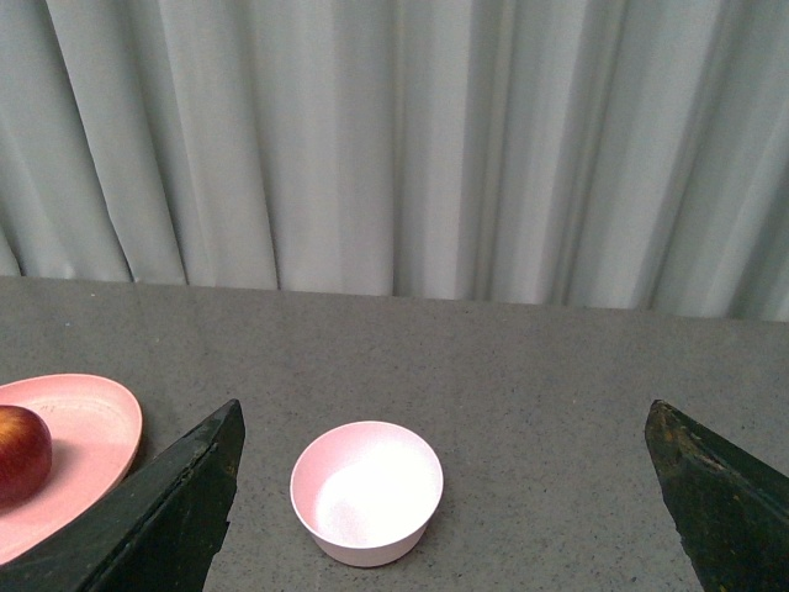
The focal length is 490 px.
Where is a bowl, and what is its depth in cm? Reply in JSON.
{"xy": [366, 491], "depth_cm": 42.3}
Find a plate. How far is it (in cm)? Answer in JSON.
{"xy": [85, 431], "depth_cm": 47.7}
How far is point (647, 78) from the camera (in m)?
0.568
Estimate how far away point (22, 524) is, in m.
0.391
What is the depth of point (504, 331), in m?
0.639
